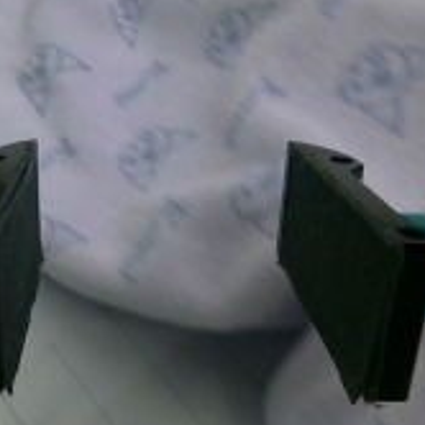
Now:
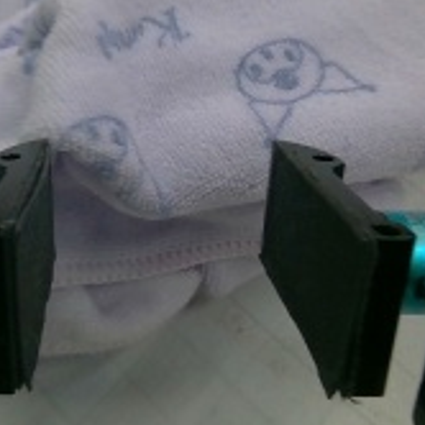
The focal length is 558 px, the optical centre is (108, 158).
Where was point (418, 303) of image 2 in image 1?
on the gripper
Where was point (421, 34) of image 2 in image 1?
out of view
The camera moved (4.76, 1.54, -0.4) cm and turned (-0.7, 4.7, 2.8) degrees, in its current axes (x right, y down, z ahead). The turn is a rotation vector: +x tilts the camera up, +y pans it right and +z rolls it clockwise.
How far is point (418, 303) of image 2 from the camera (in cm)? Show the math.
In image 1: it moves with the camera, so can't triangulate
Depth ≈ 7.6 cm
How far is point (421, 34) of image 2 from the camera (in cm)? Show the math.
In image 1: out of view, so can't triangulate
Depth ≈ 12.7 cm
